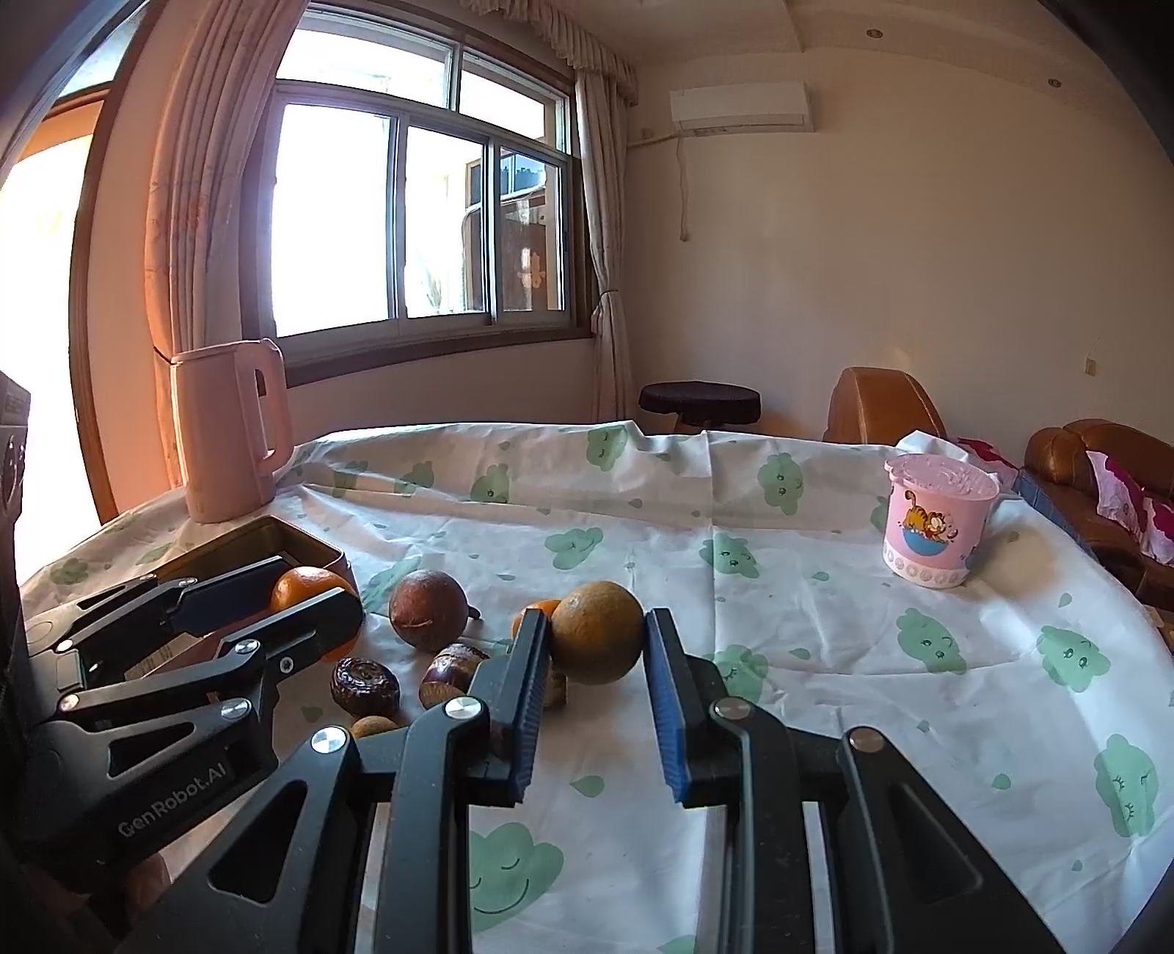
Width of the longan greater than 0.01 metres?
Yep.
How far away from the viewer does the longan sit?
Around 0.107 metres.
